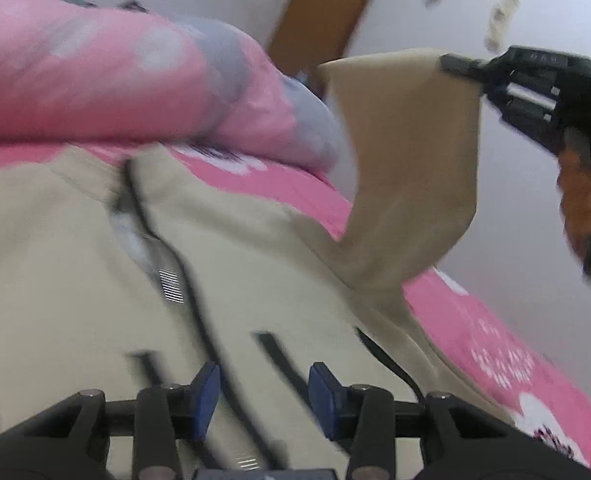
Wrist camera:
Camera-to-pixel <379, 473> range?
approximately 2.3 inches
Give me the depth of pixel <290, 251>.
approximately 15.8 inches
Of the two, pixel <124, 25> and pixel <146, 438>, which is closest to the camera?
pixel <146, 438>
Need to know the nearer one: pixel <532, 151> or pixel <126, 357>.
pixel <126, 357>
